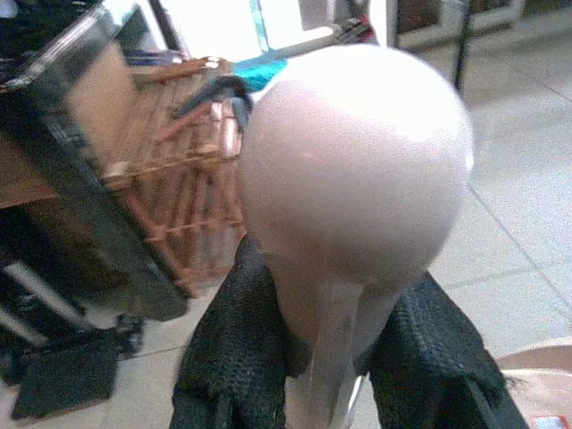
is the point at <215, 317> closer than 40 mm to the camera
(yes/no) no
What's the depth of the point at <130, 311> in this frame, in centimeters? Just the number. 104.9
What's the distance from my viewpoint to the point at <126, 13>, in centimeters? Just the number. 109.3
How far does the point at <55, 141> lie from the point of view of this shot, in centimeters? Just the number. 63.1
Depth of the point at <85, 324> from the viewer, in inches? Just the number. 36.1
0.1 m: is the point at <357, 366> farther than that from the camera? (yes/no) no
